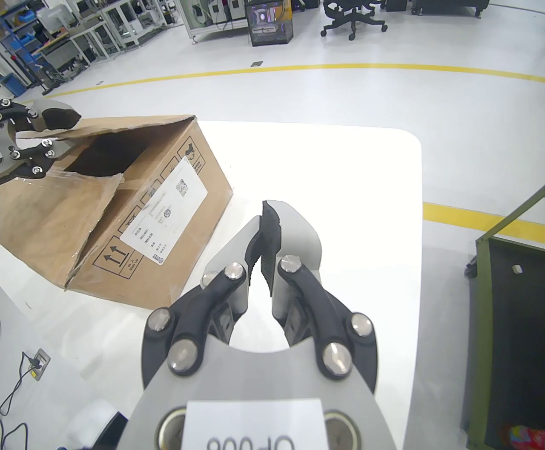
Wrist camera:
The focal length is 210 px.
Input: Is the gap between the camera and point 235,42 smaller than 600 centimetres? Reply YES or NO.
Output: YES
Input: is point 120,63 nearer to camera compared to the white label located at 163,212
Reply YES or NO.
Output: NO
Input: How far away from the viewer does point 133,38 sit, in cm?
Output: Its depth is about 355.4 centimetres.
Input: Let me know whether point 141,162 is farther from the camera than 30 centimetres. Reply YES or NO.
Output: NO
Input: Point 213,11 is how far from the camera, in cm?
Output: Looks like 266.4 centimetres.
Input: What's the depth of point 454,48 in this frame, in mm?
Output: I'd say 1727 millimetres.
